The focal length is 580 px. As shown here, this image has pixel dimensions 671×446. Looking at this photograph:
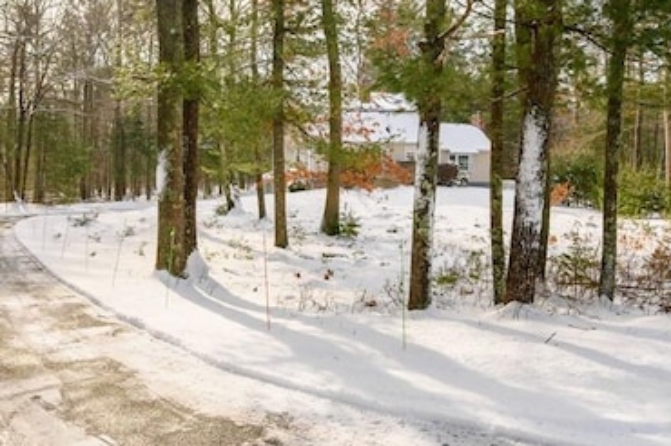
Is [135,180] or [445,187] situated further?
[135,180]

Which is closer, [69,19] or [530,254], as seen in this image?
[530,254]

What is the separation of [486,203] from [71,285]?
17.4m

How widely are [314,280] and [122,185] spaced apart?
1137 inches

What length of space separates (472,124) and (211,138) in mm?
31845

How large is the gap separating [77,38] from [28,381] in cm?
2852

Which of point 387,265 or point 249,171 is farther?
point 249,171

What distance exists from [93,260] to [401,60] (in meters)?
7.88

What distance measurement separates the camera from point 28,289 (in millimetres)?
8016

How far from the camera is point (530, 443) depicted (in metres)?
3.70

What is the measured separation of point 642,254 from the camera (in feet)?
42.5

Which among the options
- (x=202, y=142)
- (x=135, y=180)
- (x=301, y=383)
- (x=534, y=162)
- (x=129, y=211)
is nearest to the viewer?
(x=301, y=383)

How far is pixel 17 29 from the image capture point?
26242mm

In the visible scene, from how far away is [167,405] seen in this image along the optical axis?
4.08 m

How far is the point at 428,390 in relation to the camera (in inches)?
176

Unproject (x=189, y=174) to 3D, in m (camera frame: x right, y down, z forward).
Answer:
(-2.49, -0.82, 9.63)

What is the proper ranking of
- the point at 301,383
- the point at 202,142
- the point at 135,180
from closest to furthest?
the point at 301,383 → the point at 202,142 → the point at 135,180

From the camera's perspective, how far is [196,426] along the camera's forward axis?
3735mm

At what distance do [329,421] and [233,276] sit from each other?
638 cm

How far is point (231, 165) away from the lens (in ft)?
53.0

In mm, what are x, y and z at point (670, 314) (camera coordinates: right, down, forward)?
(3483, 956, 6560)

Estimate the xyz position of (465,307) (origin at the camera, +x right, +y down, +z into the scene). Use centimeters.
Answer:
(154, 102, 729)

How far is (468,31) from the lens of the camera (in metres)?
6.90
